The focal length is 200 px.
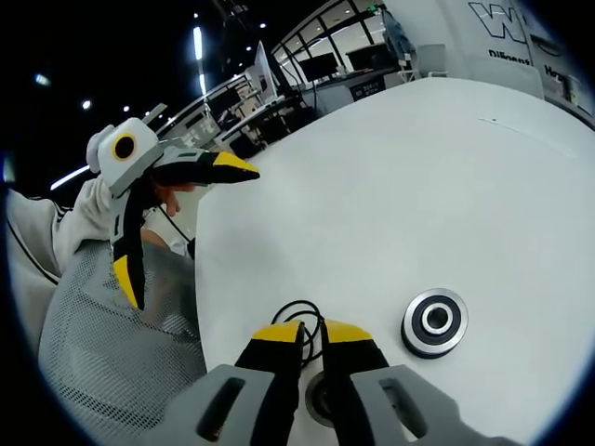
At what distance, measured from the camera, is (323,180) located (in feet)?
0.896

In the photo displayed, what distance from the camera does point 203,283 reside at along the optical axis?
22.9cm

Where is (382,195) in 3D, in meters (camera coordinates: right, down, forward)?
(0.082, -0.036, 0.202)

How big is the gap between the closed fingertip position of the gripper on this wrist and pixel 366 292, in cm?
4.5

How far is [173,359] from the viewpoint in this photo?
5.30 inches

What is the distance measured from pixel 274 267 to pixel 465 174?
0.239m

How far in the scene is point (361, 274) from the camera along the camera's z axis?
0.150 m

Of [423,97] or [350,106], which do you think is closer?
[423,97]

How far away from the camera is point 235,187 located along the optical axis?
1.385 ft

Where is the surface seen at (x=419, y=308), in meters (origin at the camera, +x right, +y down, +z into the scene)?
(0.066, 0.047, 0.095)

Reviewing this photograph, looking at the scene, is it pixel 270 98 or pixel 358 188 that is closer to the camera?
pixel 358 188

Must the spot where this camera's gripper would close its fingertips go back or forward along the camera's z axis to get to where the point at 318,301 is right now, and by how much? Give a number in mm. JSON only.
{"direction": "forward", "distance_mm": 25}

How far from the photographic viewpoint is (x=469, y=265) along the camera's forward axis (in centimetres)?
10.9

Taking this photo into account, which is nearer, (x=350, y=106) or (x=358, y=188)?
(x=358, y=188)

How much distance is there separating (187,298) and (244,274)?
106 mm

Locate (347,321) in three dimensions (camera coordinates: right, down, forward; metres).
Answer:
(0.029, 0.067, 0.129)

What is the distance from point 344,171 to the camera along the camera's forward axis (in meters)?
0.268

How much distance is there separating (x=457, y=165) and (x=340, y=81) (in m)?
2.055

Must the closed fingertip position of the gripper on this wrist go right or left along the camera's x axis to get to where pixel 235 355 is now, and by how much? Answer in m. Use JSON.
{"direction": "left", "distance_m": 0.067}

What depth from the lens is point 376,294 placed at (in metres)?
0.133

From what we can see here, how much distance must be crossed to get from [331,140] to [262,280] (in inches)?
12.22

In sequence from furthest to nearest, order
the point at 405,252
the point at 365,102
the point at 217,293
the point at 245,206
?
1. the point at 365,102
2. the point at 245,206
3. the point at 217,293
4. the point at 405,252

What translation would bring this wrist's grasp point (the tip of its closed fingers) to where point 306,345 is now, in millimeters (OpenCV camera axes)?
(-5, 24, 1)

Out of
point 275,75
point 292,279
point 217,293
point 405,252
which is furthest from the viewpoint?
point 275,75

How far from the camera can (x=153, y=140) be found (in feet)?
0.492

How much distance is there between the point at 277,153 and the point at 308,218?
11.79 inches

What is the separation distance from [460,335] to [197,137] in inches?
234.10
